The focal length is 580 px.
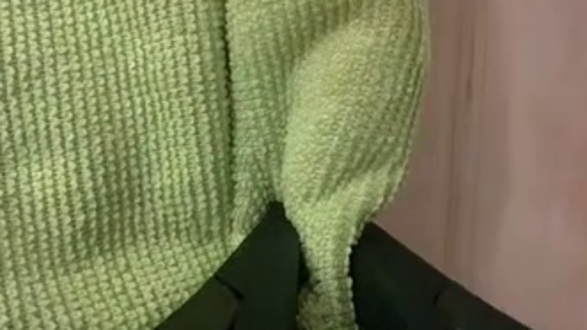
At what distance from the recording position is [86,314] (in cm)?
9.2

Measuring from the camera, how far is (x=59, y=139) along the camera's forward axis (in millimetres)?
93

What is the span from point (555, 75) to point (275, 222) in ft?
0.244

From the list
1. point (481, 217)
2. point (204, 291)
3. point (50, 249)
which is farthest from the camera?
point (481, 217)

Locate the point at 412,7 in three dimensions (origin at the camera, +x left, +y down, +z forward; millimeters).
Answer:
(-21, -28, 103)

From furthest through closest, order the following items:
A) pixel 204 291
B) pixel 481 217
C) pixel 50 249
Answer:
pixel 481 217
pixel 50 249
pixel 204 291

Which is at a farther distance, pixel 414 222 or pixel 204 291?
pixel 414 222

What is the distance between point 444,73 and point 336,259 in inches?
1.94

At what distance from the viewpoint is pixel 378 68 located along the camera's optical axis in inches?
3.83

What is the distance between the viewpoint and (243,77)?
0.336ft

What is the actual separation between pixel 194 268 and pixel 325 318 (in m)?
0.025

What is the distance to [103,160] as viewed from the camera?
95 mm

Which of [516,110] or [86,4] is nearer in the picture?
[86,4]

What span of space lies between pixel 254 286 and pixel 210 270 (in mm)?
26

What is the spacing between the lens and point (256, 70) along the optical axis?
10.2 centimetres

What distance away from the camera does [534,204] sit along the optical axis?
123 millimetres

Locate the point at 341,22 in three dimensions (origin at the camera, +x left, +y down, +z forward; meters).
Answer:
(-0.008, -0.025, 0.101)

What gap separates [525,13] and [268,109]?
6.4 centimetres

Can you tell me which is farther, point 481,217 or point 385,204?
point 481,217

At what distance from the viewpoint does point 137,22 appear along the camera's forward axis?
0.325 feet

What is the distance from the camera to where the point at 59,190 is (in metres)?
0.092

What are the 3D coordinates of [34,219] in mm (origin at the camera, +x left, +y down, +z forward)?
(42, 9, 91)
